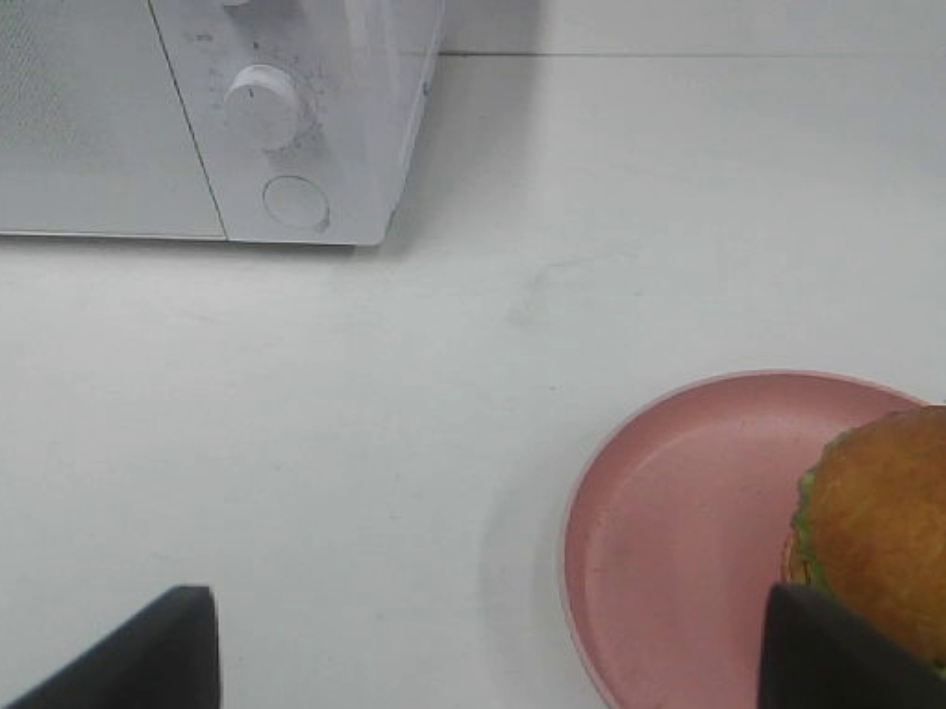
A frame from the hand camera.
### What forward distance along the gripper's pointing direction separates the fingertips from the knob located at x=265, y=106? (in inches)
14.7 inches

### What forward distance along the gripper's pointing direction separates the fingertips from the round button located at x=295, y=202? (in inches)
16.5 inches

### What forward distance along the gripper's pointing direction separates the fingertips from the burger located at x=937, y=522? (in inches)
6.6 inches

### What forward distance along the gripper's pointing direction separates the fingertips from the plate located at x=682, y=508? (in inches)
10.5 inches

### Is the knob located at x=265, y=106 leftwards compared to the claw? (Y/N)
Y

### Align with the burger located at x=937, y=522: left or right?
right

